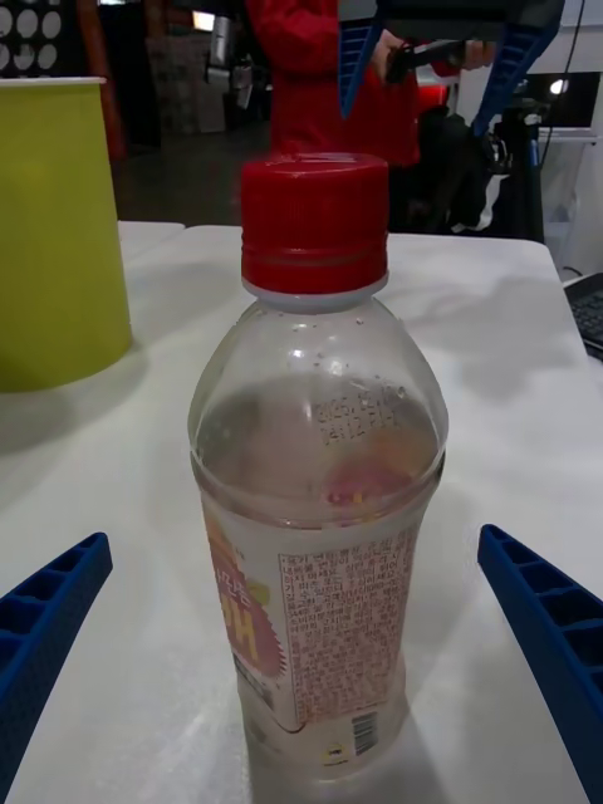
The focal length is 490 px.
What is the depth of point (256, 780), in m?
0.186
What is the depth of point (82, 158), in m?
0.373
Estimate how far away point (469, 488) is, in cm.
31.4
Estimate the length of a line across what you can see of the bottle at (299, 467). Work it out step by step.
Actual size ~ 6.1 cm
Edges: (191, 454), (438, 484)
Size in pixels = sqrt((438 - 191)**2 + (484 - 454)**2) = 249 px
